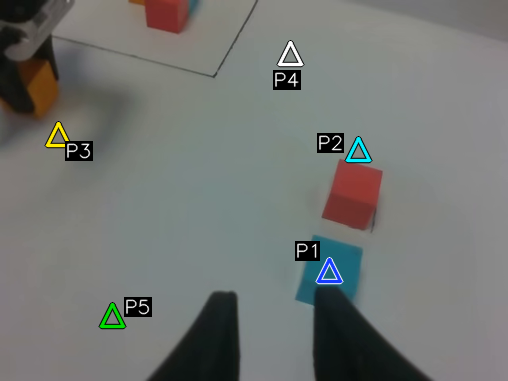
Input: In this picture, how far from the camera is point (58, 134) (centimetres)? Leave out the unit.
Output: 47.1
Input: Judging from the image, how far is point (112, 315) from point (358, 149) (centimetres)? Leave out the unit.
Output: 28.5
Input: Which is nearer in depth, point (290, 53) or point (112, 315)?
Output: point (112, 315)
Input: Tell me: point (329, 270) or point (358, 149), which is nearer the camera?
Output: point (329, 270)
